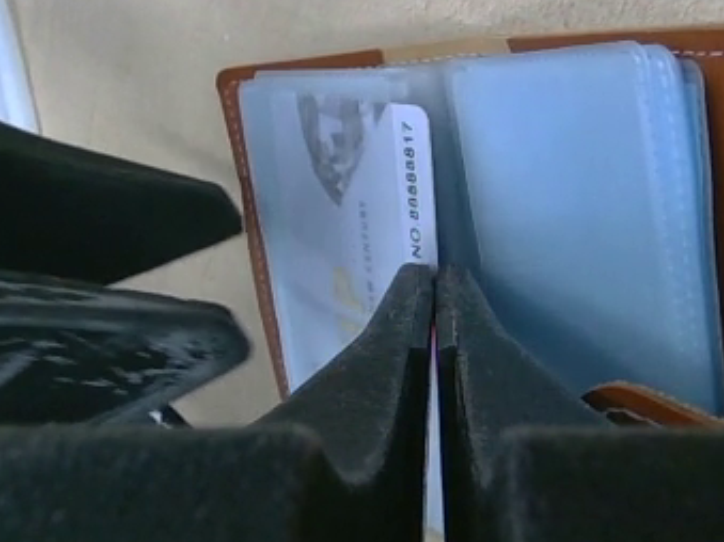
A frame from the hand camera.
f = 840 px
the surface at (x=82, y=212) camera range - 7.0 in
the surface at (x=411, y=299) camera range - 4.8 in
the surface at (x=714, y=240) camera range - 3.8 in
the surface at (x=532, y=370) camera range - 3.7 in
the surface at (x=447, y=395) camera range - 3.5 in
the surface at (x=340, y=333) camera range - 7.2 in
